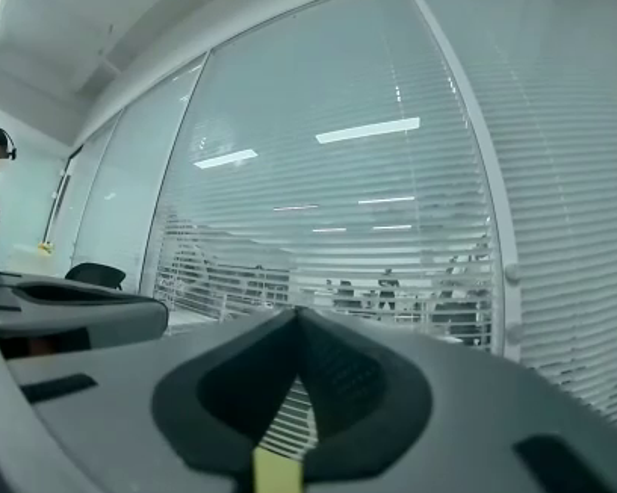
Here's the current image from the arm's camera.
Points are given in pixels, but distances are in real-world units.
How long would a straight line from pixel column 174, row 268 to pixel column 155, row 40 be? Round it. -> About 271 cm
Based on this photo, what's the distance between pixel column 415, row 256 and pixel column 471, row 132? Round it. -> About 30 cm
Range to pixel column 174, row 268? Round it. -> About 70 cm
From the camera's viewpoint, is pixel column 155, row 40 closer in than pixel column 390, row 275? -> Nope
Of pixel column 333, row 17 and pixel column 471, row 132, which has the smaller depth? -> Pixel column 471, row 132
